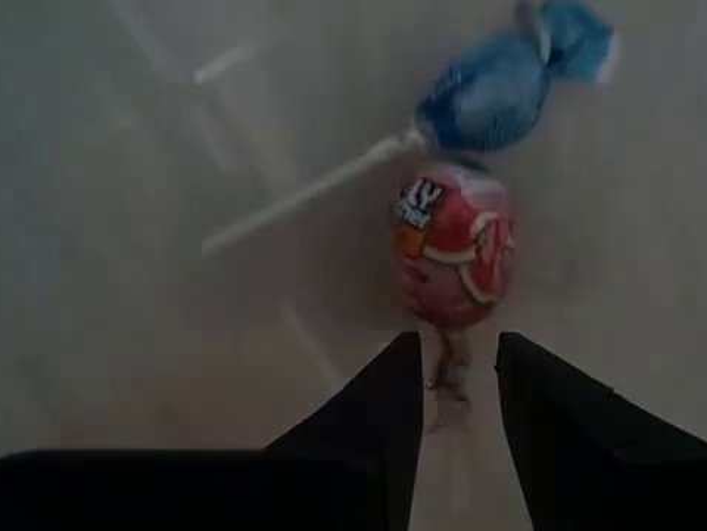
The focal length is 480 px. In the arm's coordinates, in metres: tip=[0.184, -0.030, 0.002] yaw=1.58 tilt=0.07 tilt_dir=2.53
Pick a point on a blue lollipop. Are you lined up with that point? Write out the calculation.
Blue lollipop: at (488, 90)
Spot straight below the gripper: (459, 334)
Offset right in the picture ~ 0.003 m
Offset up in the picture ~ 0.055 m
Picture right, in the arm's axes = (cos(yaw), sin(yaw)) = (cos(1.58), sin(1.58)) = (-0.009, 1.000)
Picture up, in the arm's axes = (-sin(yaw), cos(yaw)) = (-1.000, -0.009)
Move = offset right * picture right + offset up * picture up = 0.003 * (-0.009, 1.000) + 0.055 * (-1.000, -0.009) = (-0.055, 0.003) m
New position = tip + move = (0.184, -0.030) + (-0.055, 0.003) = (0.129, -0.027) m
Distance to move = sqrt((-0.055)**2 + 0.003**2) = 0.055 m
Lined up (within 0.02 m)? 0.055 >= 0.02, so no
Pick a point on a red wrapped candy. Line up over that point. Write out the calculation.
Red wrapped candy: at (449, 247)
Spot straight below the gripper: (459, 334)
Offset right in the picture ~ -0.005 m
Offset up in the picture ~ 0.027 m
Picture right, in the arm's axes = (cos(yaw), sin(yaw)) = (cos(1.58), sin(1.58)) = (-0.009, 1.000)
Picture up, in the arm's axes = (-sin(yaw), cos(yaw)) = (-1.000, -0.009)
Move = offset right * picture right + offset up * picture up = -0.005 * (-0.009, 1.000) + 0.027 * (-1.000, -0.009) = (-0.027, -0.005) m
New position = tip + move = (0.184, -0.030) + (-0.027, -0.005) = (0.157, -0.035) m
Distance to move = sqrt((-0.027)**2 + (-0.005)**2) = 0.027 m
Lined up before the move (within 0.02 m)? 0.027 >= 0.02, so no
